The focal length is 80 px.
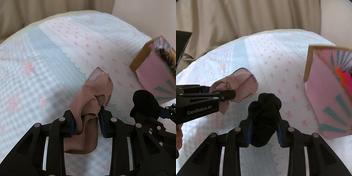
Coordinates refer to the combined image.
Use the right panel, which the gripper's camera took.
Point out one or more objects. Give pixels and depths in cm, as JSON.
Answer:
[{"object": "open cardboard box", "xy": [331, 88], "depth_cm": 8.6}, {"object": "rolled black sock", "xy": [264, 108], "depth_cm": 10.7}]

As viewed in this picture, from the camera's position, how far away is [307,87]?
159 millimetres

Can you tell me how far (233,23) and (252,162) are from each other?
2.527 feet

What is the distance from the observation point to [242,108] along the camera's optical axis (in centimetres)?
17.5

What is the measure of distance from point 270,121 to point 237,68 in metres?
0.23

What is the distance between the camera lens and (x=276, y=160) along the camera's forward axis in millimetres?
101

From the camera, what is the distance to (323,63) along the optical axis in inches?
3.73

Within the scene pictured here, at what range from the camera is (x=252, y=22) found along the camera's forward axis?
505 mm

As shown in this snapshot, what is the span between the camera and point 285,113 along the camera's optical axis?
0.510ft

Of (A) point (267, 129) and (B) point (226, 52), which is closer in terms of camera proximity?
(A) point (267, 129)

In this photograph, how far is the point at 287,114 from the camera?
0.15 meters

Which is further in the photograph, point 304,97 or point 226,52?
point 226,52

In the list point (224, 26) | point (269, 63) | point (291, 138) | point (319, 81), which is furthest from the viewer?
point (224, 26)

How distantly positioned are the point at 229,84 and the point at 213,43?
59.9 cm

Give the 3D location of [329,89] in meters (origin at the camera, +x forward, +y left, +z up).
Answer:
(0.091, -0.091, -0.001)

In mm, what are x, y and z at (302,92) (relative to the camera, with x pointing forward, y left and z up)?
(177, -89, -10)

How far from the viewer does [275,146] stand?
11.9 cm
